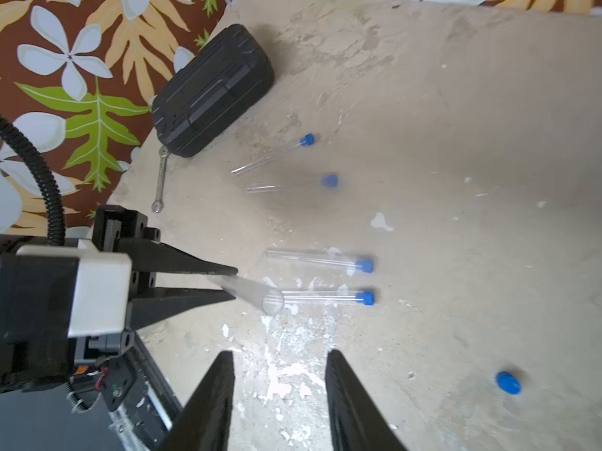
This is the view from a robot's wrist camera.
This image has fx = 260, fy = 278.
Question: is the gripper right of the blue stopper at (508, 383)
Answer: Nope

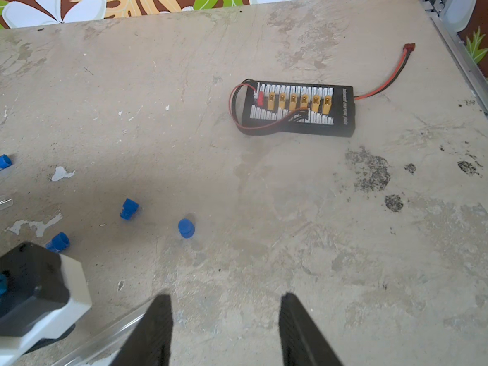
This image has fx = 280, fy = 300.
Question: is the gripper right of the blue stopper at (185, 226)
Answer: Yep

